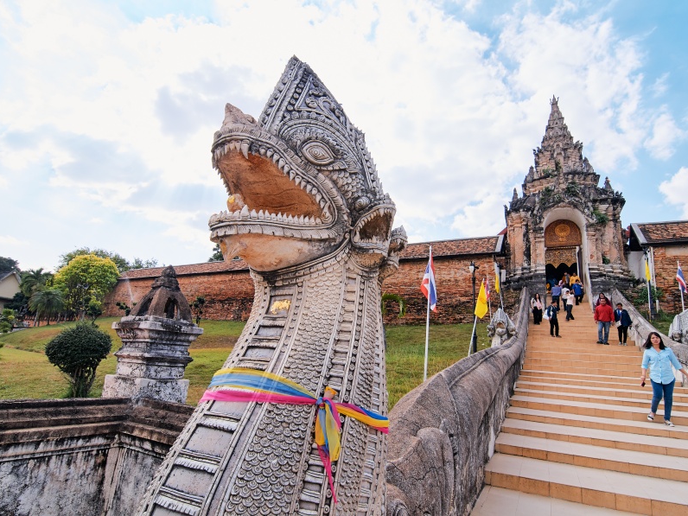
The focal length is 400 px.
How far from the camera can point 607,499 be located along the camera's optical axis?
3.75 m

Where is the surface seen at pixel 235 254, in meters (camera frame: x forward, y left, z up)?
(1.63, 0.44, 0.01)

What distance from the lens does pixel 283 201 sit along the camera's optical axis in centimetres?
190

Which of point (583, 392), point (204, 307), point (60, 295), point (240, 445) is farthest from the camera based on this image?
point (60, 295)

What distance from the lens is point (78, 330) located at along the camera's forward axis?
24.8ft

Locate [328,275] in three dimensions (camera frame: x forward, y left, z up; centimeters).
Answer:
(178, 7, -8)

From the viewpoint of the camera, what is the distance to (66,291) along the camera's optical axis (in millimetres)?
37366

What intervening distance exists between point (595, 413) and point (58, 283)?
44350 mm

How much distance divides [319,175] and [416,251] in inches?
861

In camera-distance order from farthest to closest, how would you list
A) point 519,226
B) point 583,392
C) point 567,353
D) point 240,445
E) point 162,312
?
point 519,226, point 567,353, point 583,392, point 162,312, point 240,445

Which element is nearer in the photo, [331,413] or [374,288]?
[331,413]

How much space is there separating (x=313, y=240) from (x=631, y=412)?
6.74 meters

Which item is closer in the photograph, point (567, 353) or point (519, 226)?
point (567, 353)

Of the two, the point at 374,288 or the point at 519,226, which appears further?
the point at 519,226

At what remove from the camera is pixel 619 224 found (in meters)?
19.8

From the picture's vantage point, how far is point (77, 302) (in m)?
36.8

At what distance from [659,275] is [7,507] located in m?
23.4

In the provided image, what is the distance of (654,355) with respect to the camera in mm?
5573

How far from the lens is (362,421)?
1.51m

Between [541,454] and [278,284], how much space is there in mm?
4523

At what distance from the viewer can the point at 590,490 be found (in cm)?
383

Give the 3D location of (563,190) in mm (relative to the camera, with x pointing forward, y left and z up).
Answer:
(20113, -11414, 3506)

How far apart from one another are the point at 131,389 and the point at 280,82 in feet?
12.4
